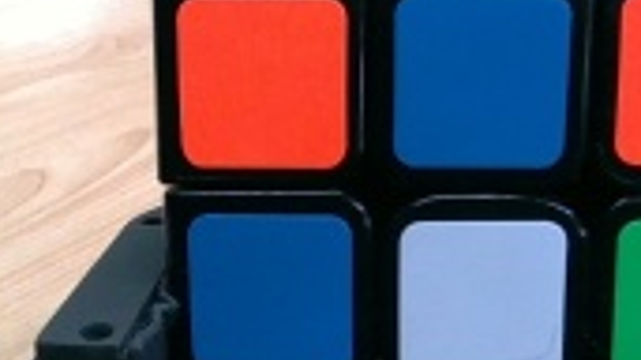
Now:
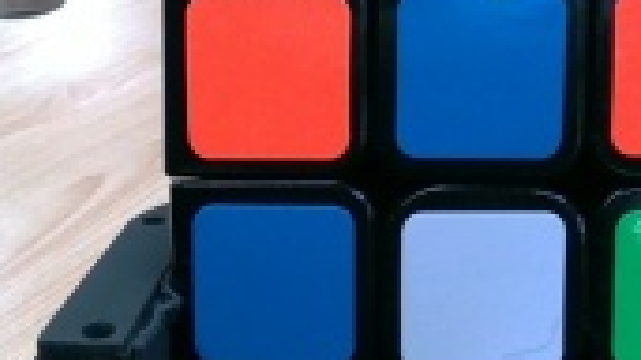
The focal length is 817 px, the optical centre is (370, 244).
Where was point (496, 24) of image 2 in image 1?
moved
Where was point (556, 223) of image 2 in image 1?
moved
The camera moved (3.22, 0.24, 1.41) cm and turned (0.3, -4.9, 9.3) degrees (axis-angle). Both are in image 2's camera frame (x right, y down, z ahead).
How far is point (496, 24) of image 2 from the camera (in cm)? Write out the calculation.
Same point in image 1: it moved, so can't triangulate
Depth ≈ 7.6 cm
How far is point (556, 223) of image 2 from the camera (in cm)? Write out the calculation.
Same point in image 1: it moved, so can't triangulate
Depth ≈ 7.9 cm
